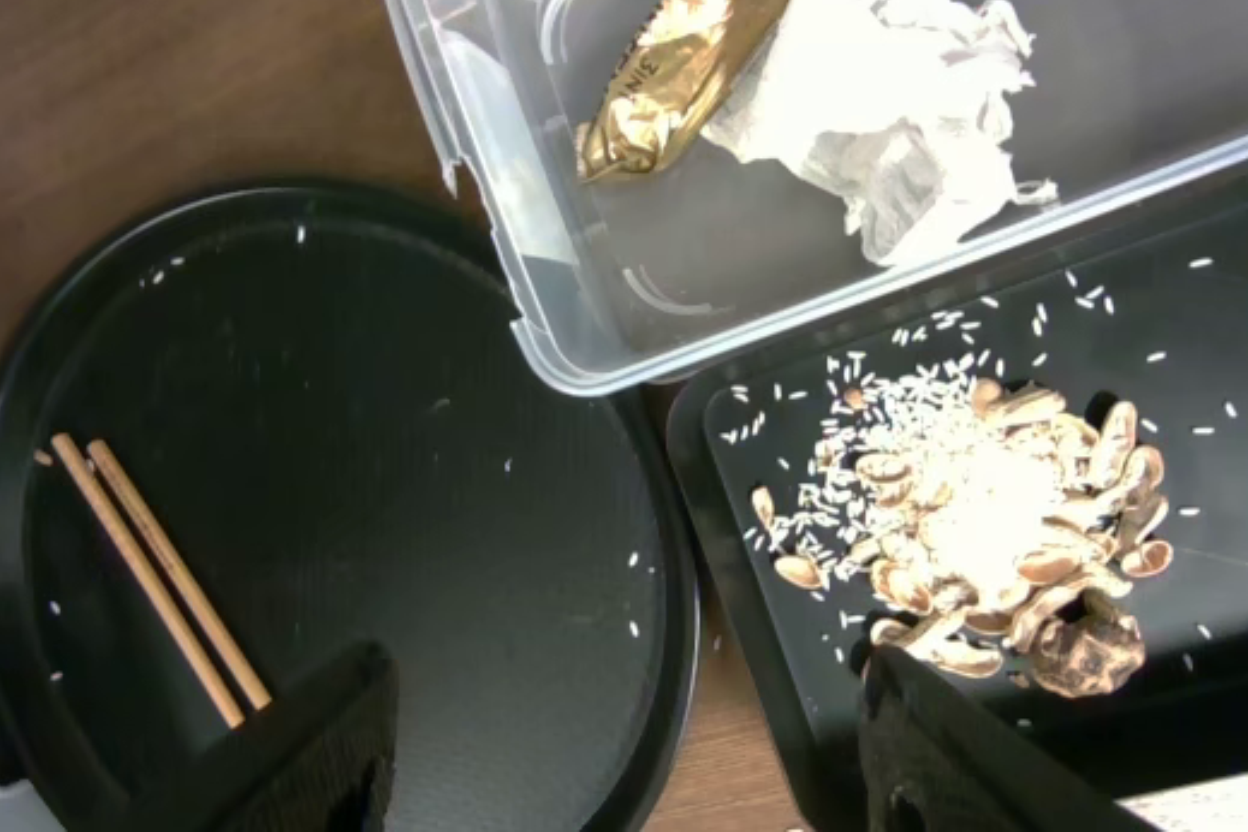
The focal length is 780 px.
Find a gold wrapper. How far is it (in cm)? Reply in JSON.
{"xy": [717, 13], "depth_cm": 28.5}
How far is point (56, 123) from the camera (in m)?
0.38
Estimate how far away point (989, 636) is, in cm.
30.1
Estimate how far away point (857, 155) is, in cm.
27.6
